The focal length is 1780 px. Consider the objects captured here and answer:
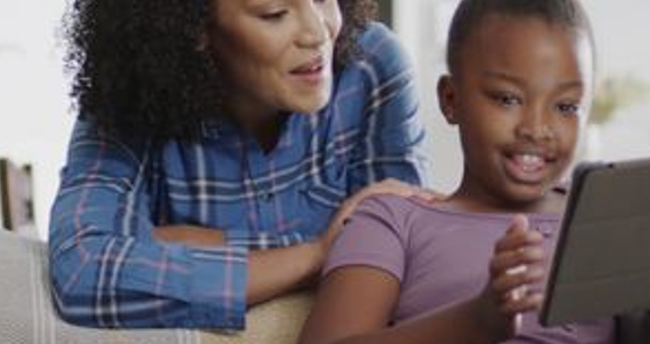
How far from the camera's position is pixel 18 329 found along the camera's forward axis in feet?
5.87

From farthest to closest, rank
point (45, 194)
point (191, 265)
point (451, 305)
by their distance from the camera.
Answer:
point (45, 194)
point (191, 265)
point (451, 305)

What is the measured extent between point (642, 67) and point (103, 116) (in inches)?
139

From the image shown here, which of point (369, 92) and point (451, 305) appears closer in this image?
point (451, 305)

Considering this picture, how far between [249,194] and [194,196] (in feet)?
0.19

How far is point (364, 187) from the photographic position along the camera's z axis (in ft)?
6.29

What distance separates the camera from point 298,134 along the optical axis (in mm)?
1928

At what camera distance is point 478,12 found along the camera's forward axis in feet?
5.64

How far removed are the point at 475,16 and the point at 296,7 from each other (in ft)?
0.71

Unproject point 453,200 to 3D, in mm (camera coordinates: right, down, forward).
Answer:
(128, 29, 1763)

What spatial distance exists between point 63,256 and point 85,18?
30cm

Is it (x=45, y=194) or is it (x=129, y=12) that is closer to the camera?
(x=129, y=12)

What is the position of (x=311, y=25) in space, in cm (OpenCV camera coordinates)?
(-1, -15, 183)

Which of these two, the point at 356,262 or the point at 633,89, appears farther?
the point at 633,89

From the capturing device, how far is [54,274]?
5.91ft

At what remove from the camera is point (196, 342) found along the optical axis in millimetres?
1819

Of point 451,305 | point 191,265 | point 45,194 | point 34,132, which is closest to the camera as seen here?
point 451,305

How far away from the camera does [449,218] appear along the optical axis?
1.73 m

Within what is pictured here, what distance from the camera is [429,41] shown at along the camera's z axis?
5255 mm

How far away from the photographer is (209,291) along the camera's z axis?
179cm

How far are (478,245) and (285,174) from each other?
0.99 feet

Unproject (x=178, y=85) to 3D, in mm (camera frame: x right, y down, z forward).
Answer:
(-152, -90, 1852)

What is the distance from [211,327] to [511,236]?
0.51m
